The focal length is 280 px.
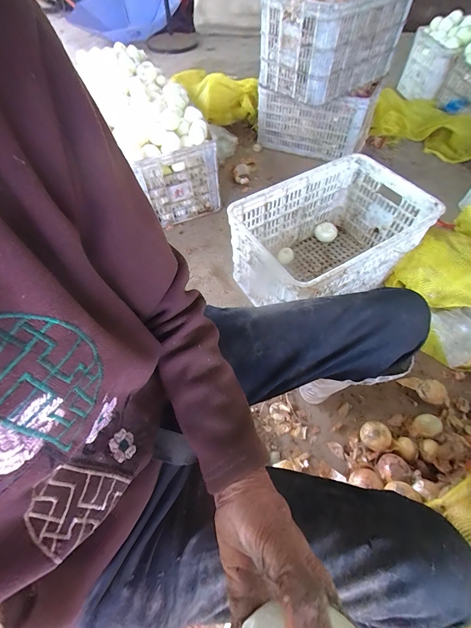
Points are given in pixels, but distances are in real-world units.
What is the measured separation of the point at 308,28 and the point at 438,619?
143.8 centimetres

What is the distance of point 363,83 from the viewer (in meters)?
1.167

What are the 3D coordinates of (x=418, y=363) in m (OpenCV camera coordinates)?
(0.514, 0.139, 0.801)

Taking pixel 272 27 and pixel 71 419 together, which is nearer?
pixel 71 419

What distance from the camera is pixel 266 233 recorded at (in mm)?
949

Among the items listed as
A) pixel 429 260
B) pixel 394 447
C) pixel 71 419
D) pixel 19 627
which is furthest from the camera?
pixel 429 260

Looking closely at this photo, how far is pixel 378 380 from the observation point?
1.685ft

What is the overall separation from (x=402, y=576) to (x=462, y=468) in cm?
54.1

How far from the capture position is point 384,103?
1213 mm

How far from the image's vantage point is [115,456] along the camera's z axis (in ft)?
0.739

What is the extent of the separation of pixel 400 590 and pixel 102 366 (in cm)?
30.8

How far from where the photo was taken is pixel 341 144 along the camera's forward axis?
1.214m

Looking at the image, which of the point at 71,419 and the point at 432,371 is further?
the point at 432,371

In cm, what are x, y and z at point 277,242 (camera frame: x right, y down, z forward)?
(15.2, -25.7, 102.8)

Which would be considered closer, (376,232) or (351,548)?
(351,548)

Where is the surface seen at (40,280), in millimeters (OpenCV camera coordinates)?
(-93, -16, 136)

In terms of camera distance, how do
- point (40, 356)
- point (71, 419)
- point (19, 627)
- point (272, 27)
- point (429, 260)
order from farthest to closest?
1. point (272, 27)
2. point (429, 260)
3. point (19, 627)
4. point (71, 419)
5. point (40, 356)

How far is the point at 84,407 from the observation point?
0.173m

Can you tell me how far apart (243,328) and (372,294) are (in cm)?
18.3

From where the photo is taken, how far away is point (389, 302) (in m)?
0.362

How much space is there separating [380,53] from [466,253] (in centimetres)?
87.5

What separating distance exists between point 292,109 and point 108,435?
57.77 inches

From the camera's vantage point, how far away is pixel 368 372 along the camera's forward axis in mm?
420
